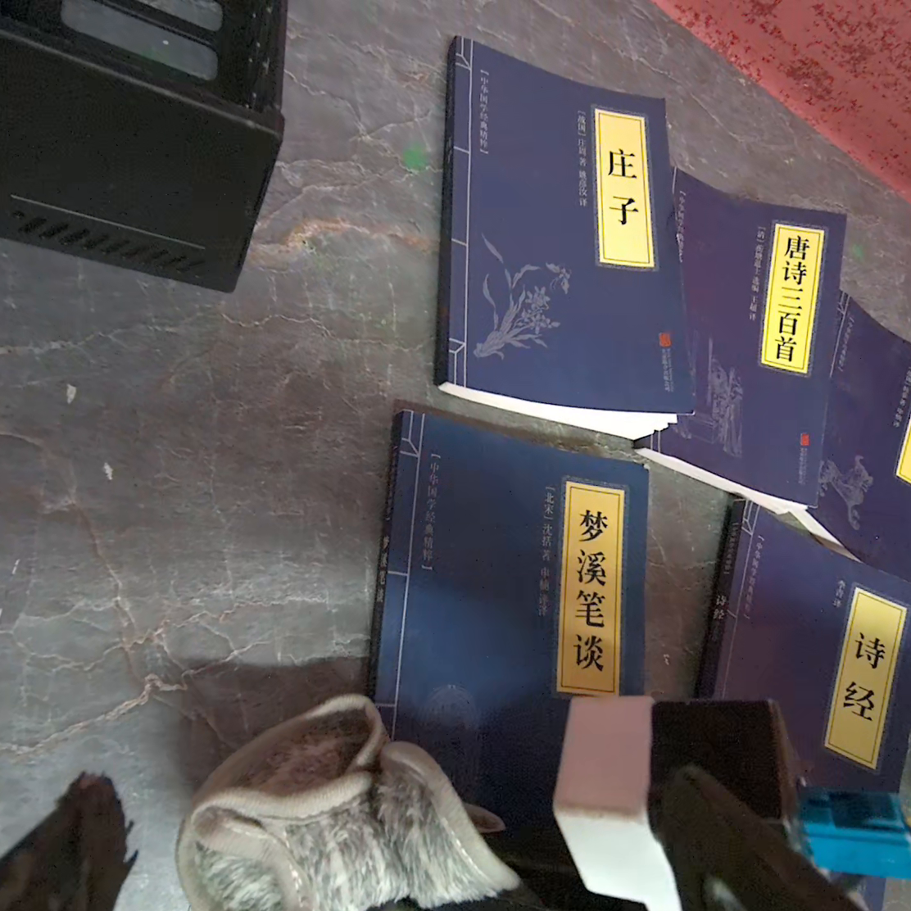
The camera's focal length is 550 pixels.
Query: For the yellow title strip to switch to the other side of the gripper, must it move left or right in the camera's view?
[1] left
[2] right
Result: 1
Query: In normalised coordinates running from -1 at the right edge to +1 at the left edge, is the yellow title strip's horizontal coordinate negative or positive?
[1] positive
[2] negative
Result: 2
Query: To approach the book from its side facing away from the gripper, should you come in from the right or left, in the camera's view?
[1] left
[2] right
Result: 2
